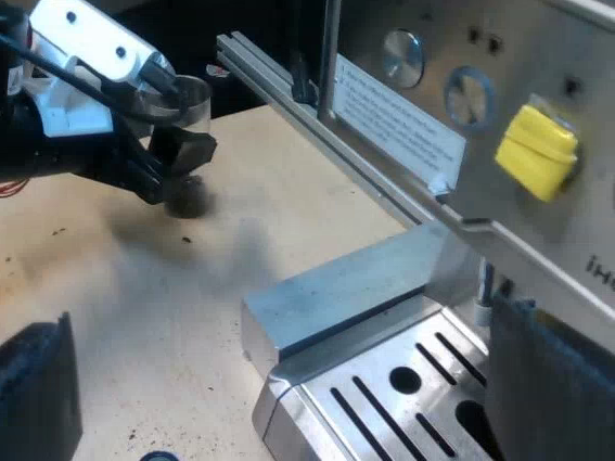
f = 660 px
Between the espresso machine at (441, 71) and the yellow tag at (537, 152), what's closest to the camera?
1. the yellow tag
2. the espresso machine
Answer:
1.
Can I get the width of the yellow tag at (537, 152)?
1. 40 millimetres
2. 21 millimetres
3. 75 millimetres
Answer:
2.
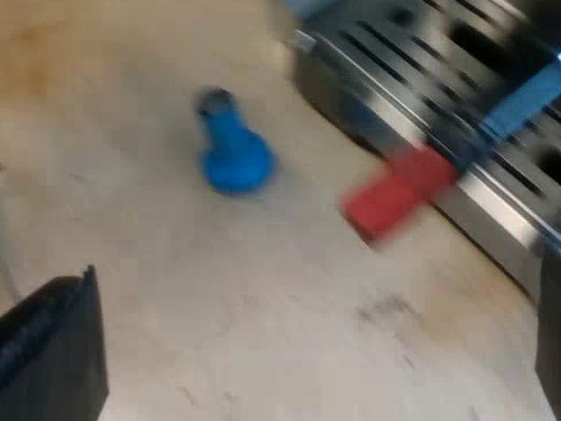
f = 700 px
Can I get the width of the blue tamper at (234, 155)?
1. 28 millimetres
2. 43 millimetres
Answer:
2.
